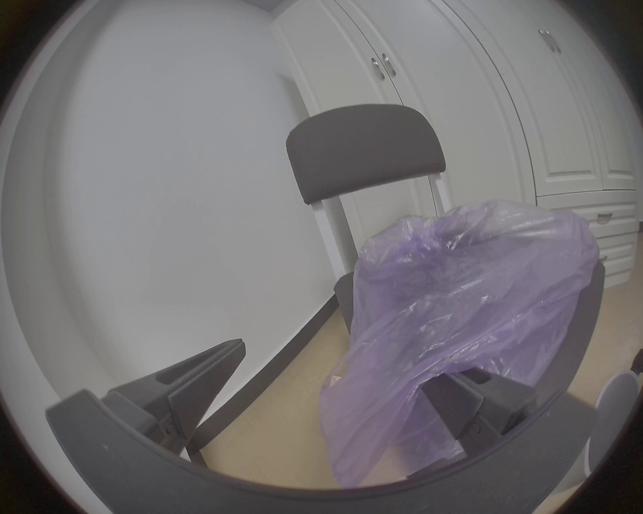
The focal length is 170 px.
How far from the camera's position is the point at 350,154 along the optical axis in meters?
0.33

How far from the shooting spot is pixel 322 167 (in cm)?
33.1

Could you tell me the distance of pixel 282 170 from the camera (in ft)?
2.69

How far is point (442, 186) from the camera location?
385 millimetres

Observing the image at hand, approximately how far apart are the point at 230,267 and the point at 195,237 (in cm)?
16.3

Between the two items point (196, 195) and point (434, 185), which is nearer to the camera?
point (434, 185)

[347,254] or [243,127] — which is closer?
[243,127]

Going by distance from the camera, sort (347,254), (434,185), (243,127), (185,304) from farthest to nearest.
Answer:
(347,254) > (243,127) > (185,304) > (434,185)

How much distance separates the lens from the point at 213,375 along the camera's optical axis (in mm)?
61

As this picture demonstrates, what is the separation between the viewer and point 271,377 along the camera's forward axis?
635mm

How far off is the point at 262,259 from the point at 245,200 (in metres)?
0.26

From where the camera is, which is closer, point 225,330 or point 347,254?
point 225,330

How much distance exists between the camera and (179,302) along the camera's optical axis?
43.8 cm

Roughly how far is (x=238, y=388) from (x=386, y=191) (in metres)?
0.98

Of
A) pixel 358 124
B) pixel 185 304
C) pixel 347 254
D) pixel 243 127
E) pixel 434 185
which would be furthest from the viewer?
pixel 347 254

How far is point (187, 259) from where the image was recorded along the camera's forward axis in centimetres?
47.4

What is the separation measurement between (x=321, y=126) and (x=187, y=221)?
499mm

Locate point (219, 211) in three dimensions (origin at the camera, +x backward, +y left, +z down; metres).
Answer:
(-0.571, 0.375, -0.169)

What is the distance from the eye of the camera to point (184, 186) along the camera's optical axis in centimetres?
47.3

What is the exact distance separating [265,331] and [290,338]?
14.4 cm

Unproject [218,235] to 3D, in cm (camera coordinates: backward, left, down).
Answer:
(-56.4, 37.0, -7.9)

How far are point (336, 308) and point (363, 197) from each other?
0.65 metres

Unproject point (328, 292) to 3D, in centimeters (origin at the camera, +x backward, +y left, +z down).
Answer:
(-99.1, -4.2, 20.5)
